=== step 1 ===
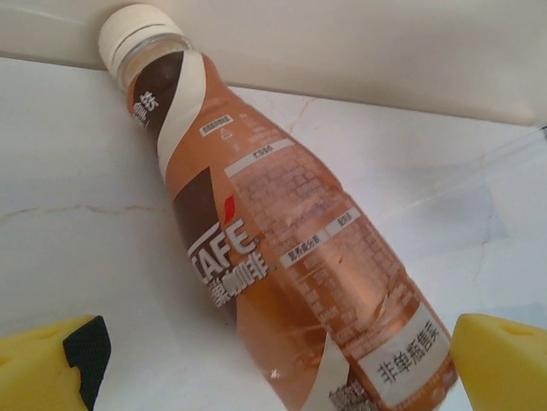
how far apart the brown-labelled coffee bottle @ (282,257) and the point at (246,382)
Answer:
6.3 cm
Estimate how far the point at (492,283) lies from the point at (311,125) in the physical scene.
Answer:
18.0 cm
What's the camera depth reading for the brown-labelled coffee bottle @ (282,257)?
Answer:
9.5 cm
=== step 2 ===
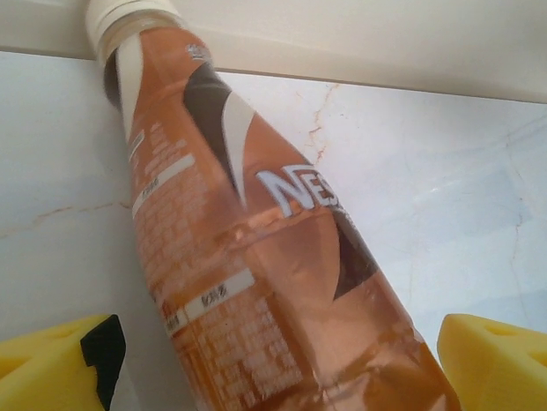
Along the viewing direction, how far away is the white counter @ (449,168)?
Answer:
23.2 cm
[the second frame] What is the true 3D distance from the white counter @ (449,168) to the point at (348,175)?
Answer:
9.7 cm
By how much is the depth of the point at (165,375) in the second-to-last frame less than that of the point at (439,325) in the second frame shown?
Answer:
5.6 cm
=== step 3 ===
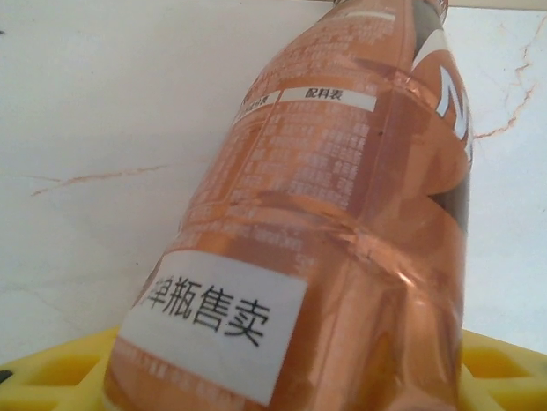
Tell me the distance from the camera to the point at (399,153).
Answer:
6.5 cm
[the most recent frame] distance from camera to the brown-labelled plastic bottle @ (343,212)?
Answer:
5.8 cm
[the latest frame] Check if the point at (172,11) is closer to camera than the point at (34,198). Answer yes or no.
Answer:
No
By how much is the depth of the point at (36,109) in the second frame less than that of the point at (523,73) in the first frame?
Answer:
17.5 cm
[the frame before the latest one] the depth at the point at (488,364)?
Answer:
7.3 cm
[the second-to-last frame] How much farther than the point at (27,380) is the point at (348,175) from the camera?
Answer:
11.6 cm
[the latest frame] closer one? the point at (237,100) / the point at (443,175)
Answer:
The point at (443,175)
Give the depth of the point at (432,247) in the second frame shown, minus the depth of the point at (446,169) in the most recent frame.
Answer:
12.5 cm
